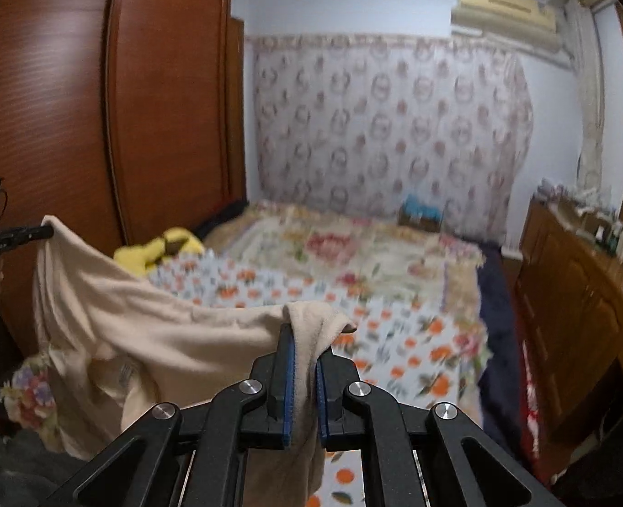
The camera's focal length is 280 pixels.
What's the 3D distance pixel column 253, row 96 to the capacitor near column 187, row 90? No capacitor in view, so I can't say.
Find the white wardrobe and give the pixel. This photo doesn't show any white wardrobe.
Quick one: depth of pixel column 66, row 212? 72 cm
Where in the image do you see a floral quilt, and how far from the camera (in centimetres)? column 355, row 248, 135 cm
